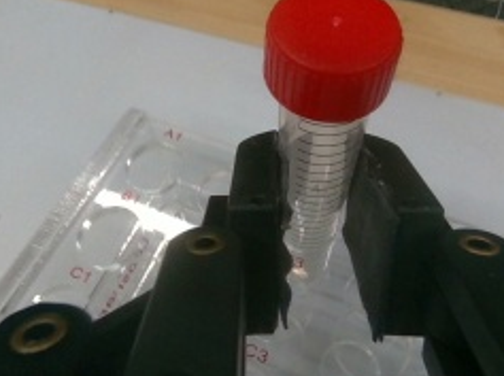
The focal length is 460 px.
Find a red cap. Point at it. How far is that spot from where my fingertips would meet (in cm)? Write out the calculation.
Where the fingertips would meet: pixel (306, 175), depth ≈ 11.2 cm
Red cap: pixel (334, 28), depth ≈ 5.7 cm
Ahead = object depth - fingertip depth = 5.7 - 11.2 = -5.5 cm
Right of the fingertips ≈ -0.1 cm
Down from the fingertips ≈ -2.1 cm
Straight-line distance = √(ahead² + right² + down²) = √((-5.5)² + (-0.1)² + (-2.1)²) = 5.9 cm
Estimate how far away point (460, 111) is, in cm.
23.8
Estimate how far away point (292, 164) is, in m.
0.083
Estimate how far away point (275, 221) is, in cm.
7.6
